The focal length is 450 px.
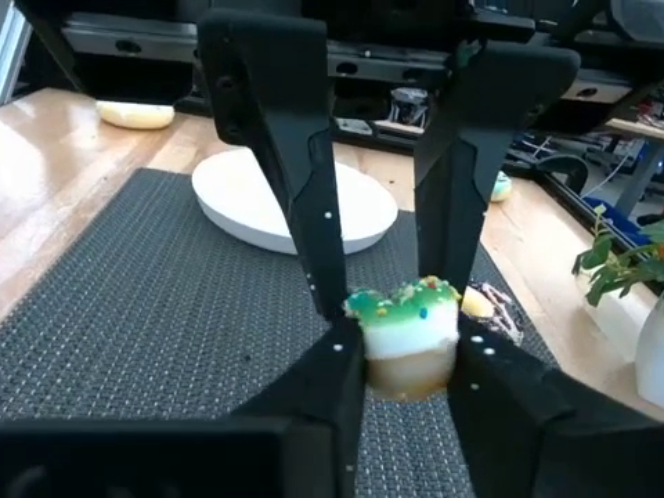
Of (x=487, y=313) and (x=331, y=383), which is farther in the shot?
(x=487, y=313)

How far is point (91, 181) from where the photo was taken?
0.42 metres

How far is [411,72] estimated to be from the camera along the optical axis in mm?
136

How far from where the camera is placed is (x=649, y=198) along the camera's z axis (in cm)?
309.6

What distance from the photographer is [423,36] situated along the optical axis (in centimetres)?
12.8

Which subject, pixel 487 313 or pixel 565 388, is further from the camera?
pixel 487 313

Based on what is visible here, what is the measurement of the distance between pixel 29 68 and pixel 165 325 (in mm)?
490

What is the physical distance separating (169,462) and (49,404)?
0.23 metres

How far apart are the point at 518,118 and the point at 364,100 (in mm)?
56

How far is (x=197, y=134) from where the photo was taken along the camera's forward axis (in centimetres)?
57.4

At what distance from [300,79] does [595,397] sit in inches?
3.52

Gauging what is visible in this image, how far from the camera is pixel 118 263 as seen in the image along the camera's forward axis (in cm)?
32.5

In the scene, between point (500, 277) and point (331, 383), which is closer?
point (331, 383)

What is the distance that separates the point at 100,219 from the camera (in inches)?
14.48

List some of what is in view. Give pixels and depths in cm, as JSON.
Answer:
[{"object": "grey mat", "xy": [123, 318], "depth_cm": 28.0}]

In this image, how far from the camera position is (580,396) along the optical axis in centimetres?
6.3

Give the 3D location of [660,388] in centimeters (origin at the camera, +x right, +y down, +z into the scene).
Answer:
(22.7, 9.6, 29.5)

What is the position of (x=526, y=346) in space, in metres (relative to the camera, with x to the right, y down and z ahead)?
(0.147, 0.073, 0.331)
